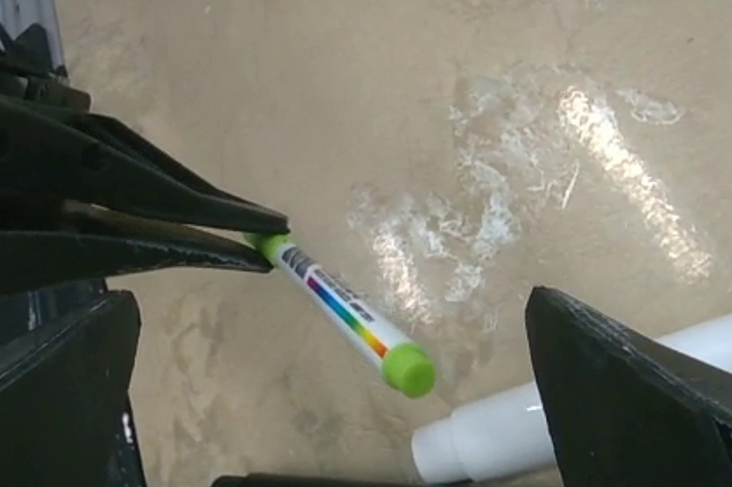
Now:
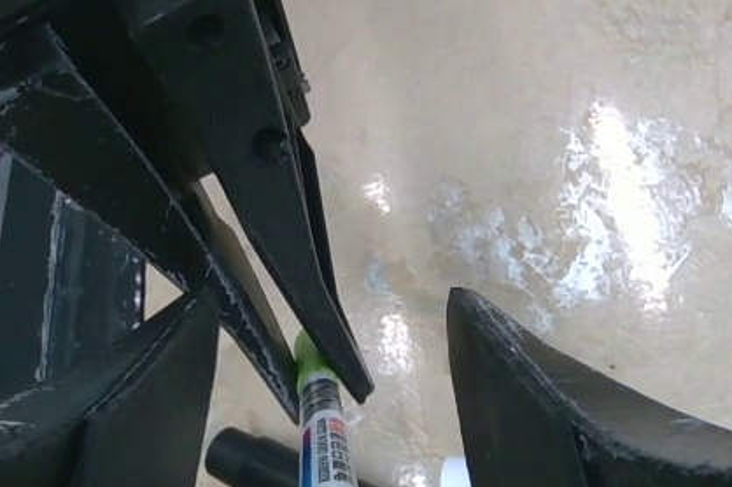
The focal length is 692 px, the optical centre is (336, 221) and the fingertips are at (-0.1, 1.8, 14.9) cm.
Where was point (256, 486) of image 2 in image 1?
out of view
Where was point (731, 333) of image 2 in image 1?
[636, 225]
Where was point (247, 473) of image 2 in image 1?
out of view
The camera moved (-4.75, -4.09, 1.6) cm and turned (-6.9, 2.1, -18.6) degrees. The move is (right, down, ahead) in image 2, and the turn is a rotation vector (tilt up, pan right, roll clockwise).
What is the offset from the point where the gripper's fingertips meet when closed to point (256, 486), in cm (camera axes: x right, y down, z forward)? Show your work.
In image 1: out of view, so can't triangulate
Depth by eye ≈ 30.6 cm
Right of the camera = (x − centre x) × depth / focal length = (256 − 336) × 30.6 / 692 = -3.5 cm
Down from the camera = (y − centre y) × depth / focal length = (486 − 221) × 30.6 / 692 = 11.7 cm
From the fingertips = (right, down, depth) − fingertips = (-3.5, 11.7, 30.6) − (-0.1, 1.8, 14.9) = (-3.4, 9.9, 15.7) cm
Between the fingers? no
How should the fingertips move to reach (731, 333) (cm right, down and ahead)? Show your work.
In image 1: (636, 225)
Lens distortion: small
Corrected for the turn = (636, 225) rotated by (6.9, -2.1, 18.6) degrees = (603, 234)
Disparity in x = 603 − 731 = -128 px
Pixels from centre = 603 − 336 = 267 px
Depth = (focal length × move right − pixels from centre × move ahead) / disparity = (692 × (-4.75) − 267 × 1.6) / (-128) = (-3287 − 427.2) / (-128) = -3714.2 / (-128) = 29.0 cm
Right of the camera ≈ 16.7 cm
Down from the camera ≈ 4.8 cm
From the fingertips = (right, down, depth) − fingertips = (16.7, 4.8, 29.0) − (-0.1, 1.8, 14.9) = (16.8, 3.0, 14.1) cm
Between the fingers? no
